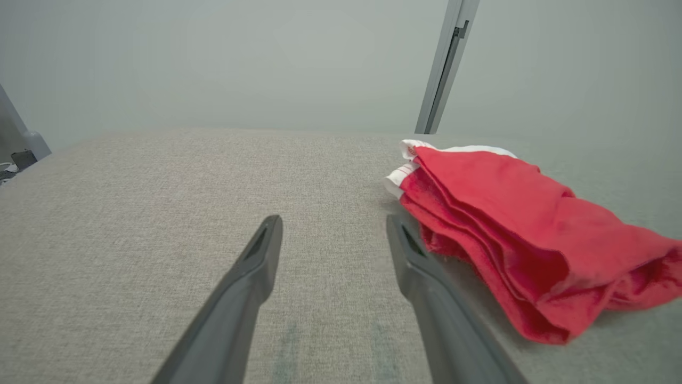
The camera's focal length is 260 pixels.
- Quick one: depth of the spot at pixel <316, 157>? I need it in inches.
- approximately 12.1 inches
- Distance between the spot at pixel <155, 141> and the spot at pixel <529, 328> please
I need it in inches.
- approximately 16.6 inches
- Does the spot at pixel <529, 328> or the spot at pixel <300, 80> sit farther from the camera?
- the spot at pixel <300, 80>
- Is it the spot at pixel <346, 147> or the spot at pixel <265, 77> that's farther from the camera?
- the spot at pixel <265, 77>
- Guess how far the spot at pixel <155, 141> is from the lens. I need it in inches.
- approximately 13.1 inches
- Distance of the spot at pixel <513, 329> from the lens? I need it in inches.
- approximately 6.1 inches
